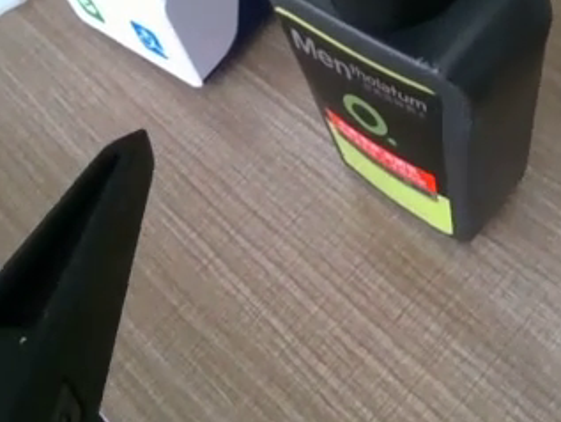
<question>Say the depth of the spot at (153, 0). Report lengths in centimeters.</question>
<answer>21.6</answer>
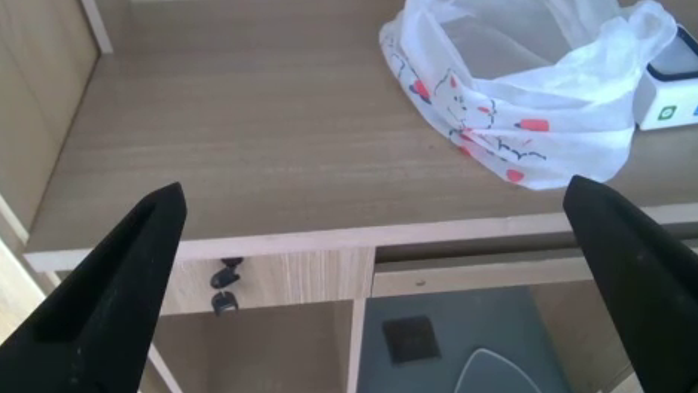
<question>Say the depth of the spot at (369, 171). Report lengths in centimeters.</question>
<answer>50.0</answer>
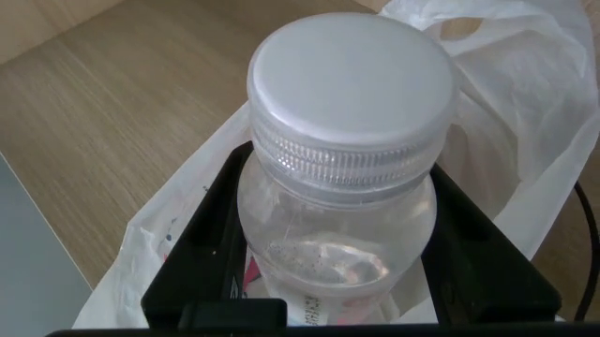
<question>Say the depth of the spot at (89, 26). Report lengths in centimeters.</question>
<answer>45.1</answer>
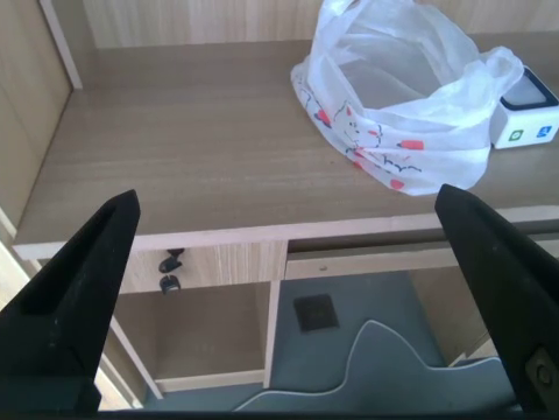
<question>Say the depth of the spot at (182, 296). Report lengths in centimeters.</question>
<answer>100.3</answer>
